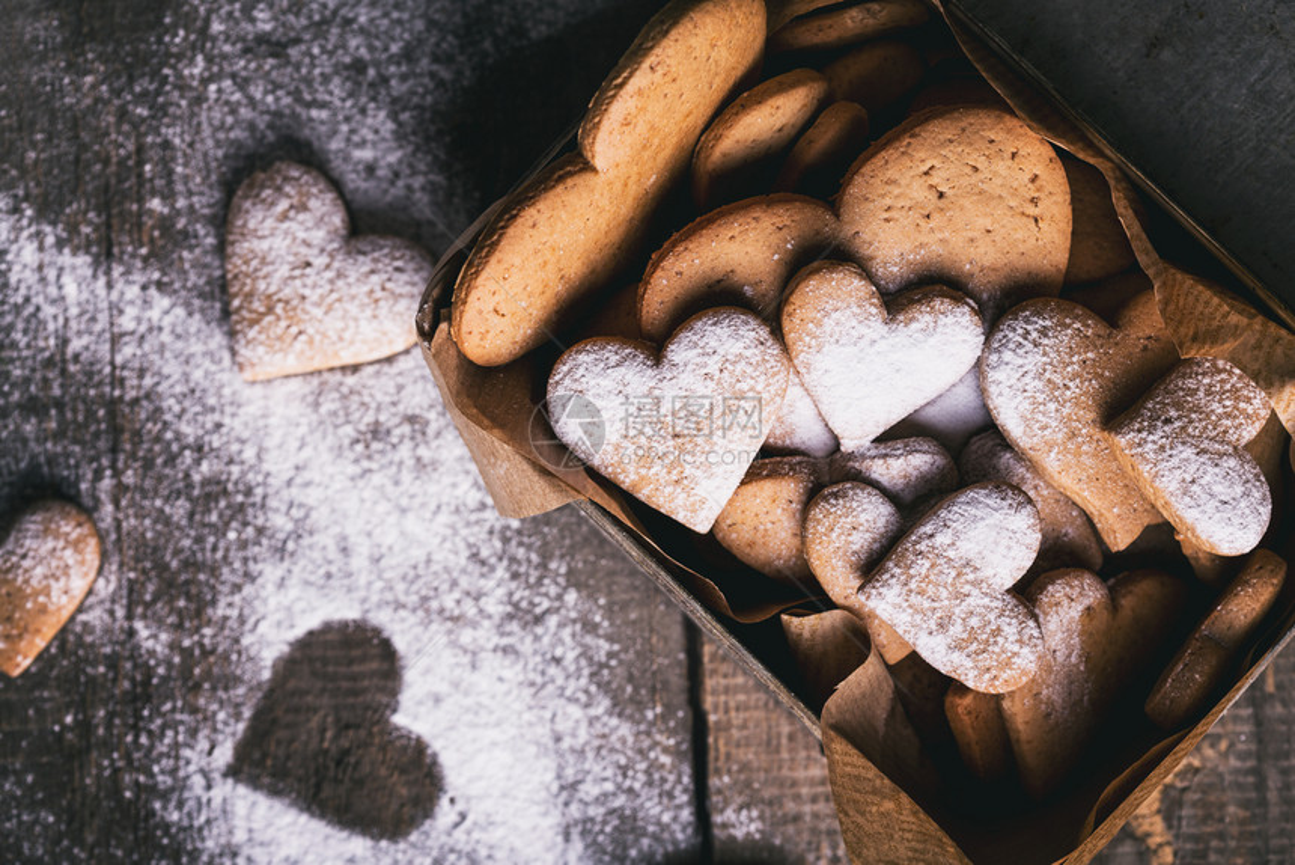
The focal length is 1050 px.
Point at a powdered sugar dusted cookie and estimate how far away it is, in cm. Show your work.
Pixel: (1074, 404)
Opposite edges: (1035, 302), (1125, 546)
Size in pixels = √((1125 − 1035)² + (546 − 302)²) = 260 px
Actual size ≈ 6.6 cm
Distance = focal length × actual size ÷ size in pixels = 1050 × 6.6 ÷ 260 = 26.7 cm
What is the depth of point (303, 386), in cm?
34.6
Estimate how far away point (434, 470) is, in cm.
34.4
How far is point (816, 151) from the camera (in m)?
0.273
